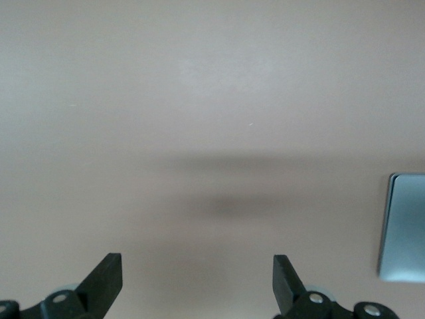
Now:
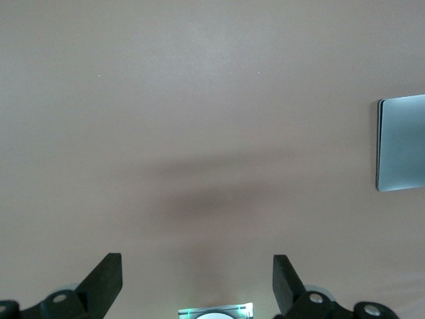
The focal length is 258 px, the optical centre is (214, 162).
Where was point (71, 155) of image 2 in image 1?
[32, 186]
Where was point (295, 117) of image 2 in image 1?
[288, 181]
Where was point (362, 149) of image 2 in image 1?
[365, 228]
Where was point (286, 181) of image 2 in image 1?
[269, 250]
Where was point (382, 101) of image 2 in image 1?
[394, 176]
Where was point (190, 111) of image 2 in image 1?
[167, 158]
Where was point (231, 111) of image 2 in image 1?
[213, 165]
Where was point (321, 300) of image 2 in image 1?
on the gripper
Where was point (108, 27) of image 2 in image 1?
[87, 55]
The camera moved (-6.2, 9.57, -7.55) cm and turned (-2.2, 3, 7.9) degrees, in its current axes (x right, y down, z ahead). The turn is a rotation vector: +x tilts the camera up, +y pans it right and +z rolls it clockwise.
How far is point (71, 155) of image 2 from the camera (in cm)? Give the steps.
Match in image 1: (32, 186)
Lens distortion: small
Corrected for the turn = (32, 186) rotated by (2.2, -3, -7.9) degrees = (17, 203)
Parallax in x = 17 - 71 = -54 px
Pixels from centre = 17 - 214 = -197 px
Depth = (focal length × move right - pixels from centre × move ahead) / parallax = (258 × (-6.2) - (-197) × (-7.55)) / (-54) = (-1599.6 - 1487.35) / (-54) = -3086.95 / (-54) = 57.2 cm
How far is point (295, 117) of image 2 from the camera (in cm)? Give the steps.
Match in image 1: (288, 181)
Lens distortion: small
Corrected for the turn = (288, 181) rotated by (2.2, -3, -7.9) degrees = (275, 162)
Parallax in y = 162 - 117 = 45 px
Pixels from centre = 162 - 162 = 0 px
Depth = (focal length × move down - pixels from centre × move ahead) / parallax = (258 × 9.57 - 0 × (-7.55)) / 45 = (2469.06 - 0) / 45 = 2469.06 / 45 = 54.9 cm
